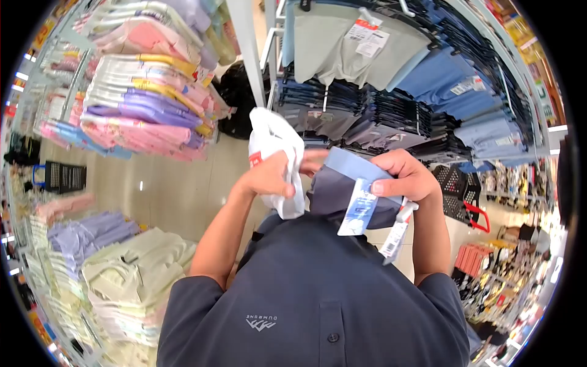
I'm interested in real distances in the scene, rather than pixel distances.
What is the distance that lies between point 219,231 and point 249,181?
0.368ft

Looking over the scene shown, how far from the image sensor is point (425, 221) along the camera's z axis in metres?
0.25

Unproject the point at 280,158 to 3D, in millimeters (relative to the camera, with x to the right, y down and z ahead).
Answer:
(-7, -40, 320)

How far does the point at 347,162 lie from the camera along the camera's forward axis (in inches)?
8.91

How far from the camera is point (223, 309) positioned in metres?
0.20

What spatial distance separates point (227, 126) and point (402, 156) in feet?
4.18

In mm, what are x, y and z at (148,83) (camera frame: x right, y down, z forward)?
(-380, -274, 365)

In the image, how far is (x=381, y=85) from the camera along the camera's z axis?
1.434 feet

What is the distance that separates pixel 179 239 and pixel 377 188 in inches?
39.76

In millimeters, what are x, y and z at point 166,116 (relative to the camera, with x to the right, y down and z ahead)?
(-352, -196, 455)

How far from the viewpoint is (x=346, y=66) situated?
384mm

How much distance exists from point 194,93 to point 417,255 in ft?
2.54

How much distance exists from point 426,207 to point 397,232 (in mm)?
75

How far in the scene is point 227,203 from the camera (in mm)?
339

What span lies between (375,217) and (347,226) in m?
0.07

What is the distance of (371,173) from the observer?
0.723ft

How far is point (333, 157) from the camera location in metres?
0.24

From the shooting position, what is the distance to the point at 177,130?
494 millimetres
